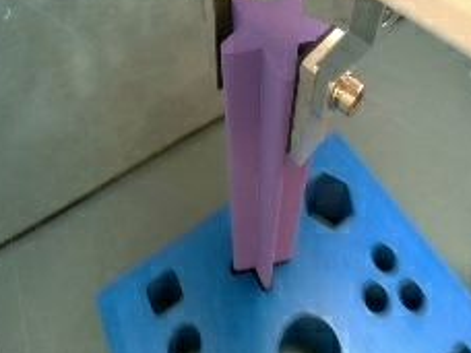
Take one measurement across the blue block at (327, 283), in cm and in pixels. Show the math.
Physical size ≈ 25.2 cm
Edges: (112, 283), (459, 283)
Size in the image = 459 - 112 = 347 px
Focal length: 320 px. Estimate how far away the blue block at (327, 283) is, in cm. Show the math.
Distance = focal length × physical size / size in the image = 320 × 25.2 / 347 = 23.2 cm
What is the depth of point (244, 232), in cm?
19.7
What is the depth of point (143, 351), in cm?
21.1
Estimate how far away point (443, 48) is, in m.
0.450
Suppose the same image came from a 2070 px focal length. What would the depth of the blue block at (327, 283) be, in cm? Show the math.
Distance = focal length × physical size / size in the image = 2070 × 25.2 / 347 = 150.3 cm
